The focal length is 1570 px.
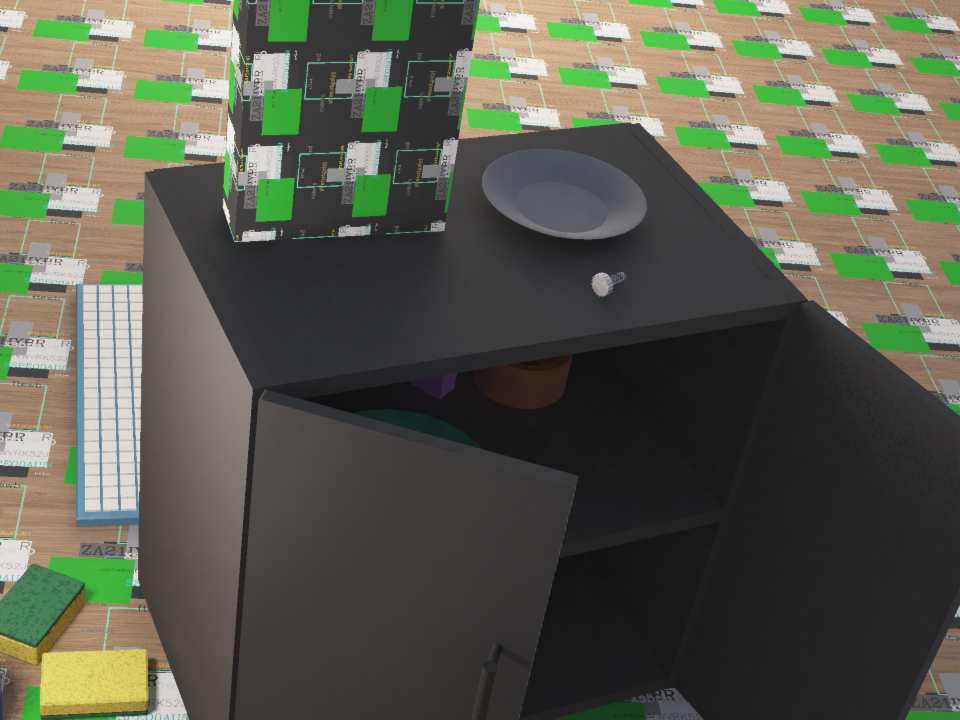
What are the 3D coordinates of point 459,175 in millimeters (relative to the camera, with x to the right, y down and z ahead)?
(-19, -167, 1415)

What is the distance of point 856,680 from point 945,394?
81.7 centimetres

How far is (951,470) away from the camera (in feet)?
4.07

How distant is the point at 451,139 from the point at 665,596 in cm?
57.1

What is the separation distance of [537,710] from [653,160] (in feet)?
1.82

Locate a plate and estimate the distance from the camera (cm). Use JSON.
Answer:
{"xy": [564, 194], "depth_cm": 140.8}

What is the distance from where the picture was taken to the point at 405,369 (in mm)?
1189

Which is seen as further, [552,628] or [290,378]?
[552,628]

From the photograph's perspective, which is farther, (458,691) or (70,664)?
(70,664)

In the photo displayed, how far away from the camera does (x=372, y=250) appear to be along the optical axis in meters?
1.30

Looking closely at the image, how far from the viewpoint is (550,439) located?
4.983 ft

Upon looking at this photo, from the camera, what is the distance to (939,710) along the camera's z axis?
5.456ft

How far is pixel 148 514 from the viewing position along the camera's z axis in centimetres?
154.5

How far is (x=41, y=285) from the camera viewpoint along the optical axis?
79.54 inches

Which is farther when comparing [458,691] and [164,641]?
[164,641]

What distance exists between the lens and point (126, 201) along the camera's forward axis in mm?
2201

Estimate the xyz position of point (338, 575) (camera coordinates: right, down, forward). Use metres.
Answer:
(-0.109, 0.167, 1.212)

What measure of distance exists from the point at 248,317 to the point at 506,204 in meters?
0.28
